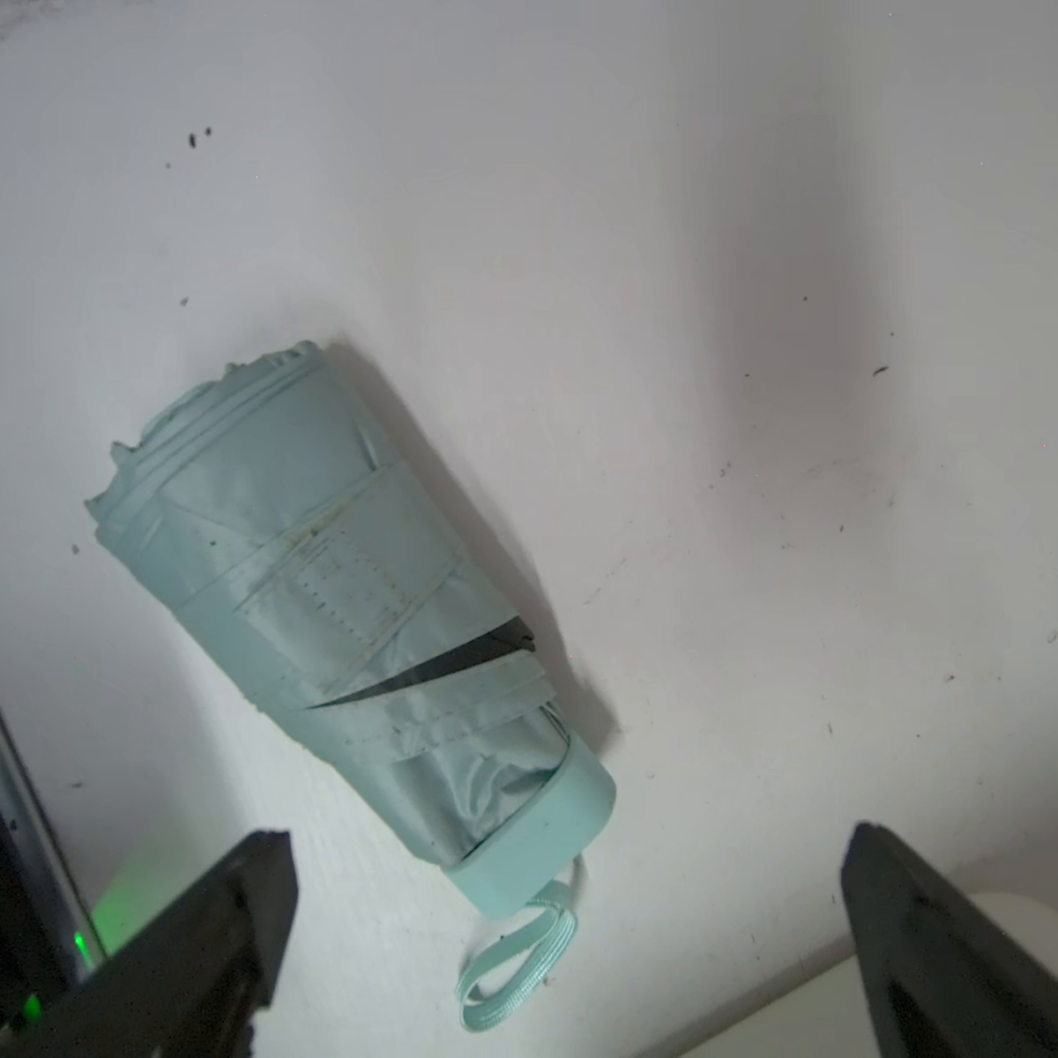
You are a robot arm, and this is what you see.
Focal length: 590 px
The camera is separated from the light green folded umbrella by 14.3cm.
